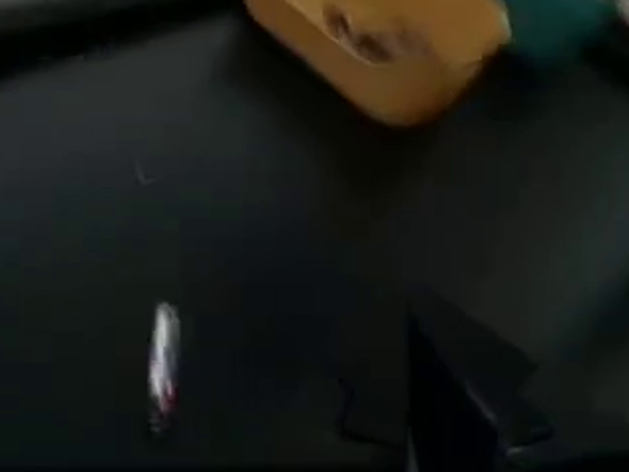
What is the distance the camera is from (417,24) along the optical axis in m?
0.418

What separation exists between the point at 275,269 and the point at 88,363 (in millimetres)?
87

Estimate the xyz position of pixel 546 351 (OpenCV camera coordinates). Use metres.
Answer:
(0.110, 0.055, 0.304)

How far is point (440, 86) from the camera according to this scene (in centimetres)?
35.8

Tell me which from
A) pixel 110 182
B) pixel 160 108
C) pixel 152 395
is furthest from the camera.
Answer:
pixel 160 108

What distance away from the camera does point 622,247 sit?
370 mm

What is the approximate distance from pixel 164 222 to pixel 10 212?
61mm

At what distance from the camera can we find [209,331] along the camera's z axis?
25.9 centimetres

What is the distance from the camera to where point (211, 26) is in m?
0.384

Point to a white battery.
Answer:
(164, 363)

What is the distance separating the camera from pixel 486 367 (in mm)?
74

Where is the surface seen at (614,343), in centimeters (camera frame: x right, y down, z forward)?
(15.1, 5.4, 32.0)

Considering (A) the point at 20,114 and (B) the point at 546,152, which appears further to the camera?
(B) the point at 546,152

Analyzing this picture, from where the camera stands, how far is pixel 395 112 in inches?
14.33

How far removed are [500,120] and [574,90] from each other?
3.78 inches

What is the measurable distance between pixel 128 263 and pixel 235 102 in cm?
12.1

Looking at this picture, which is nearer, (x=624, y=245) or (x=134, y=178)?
(x=134, y=178)

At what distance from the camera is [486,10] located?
0.387 m
